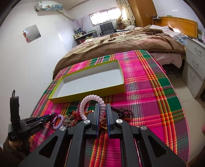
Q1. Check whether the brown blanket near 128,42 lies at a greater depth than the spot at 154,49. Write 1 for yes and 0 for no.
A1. 1

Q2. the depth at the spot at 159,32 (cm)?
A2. It's 77.3 centimetres away.

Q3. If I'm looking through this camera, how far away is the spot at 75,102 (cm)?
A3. Estimated at 24.4 centimetres.

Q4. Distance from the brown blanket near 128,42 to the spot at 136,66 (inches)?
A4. Around 24.4 inches, point to point.

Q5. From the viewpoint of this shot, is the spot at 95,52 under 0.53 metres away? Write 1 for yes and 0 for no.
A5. 0

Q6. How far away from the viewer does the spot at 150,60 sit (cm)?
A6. 27.7 centimetres, roughly.

